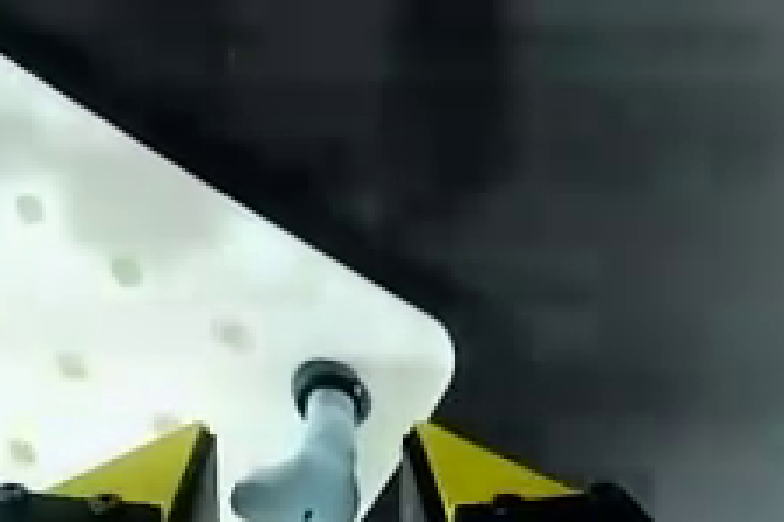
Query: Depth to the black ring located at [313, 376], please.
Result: 12.3 cm.
